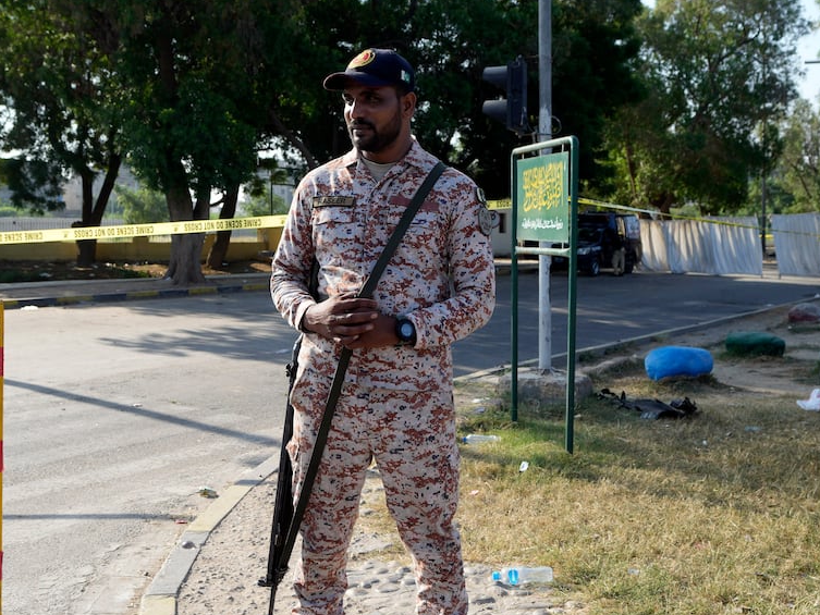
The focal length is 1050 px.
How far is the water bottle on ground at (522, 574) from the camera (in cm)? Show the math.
Edges: (490, 576), (553, 576)
Physical span: about 26.8 cm
Span in pixels = 553 - 490 = 63 px
Distance from the camera = focal length * physical span / span in pixels = 1050 * 26.8 / 63 = 446.7 cm
